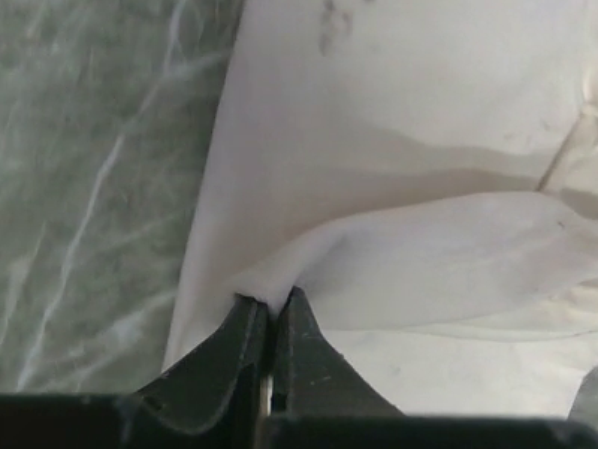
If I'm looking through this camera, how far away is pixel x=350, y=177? ~194 millimetres.
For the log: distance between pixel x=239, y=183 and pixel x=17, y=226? ~67 millimetres.
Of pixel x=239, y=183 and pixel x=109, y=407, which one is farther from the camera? Pixel x=239, y=183.
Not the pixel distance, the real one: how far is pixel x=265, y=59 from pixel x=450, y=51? ~59 millimetres.
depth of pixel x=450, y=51 ~182 millimetres.
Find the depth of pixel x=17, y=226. ~172 millimetres.
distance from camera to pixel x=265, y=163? ~184 millimetres.
